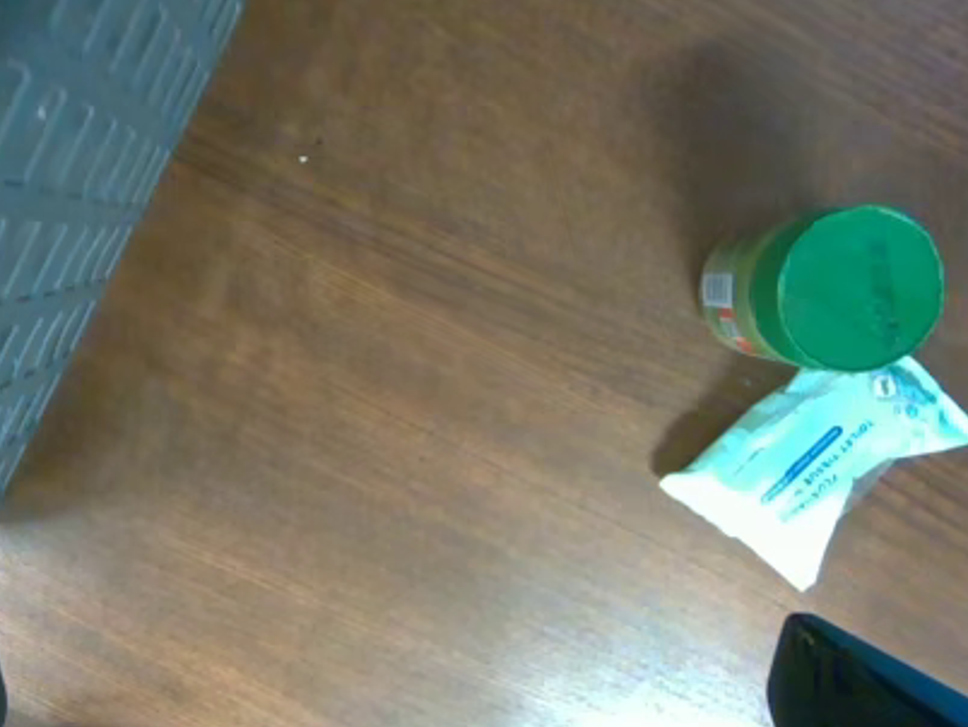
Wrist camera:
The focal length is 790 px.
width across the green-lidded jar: 6.0 centimeters
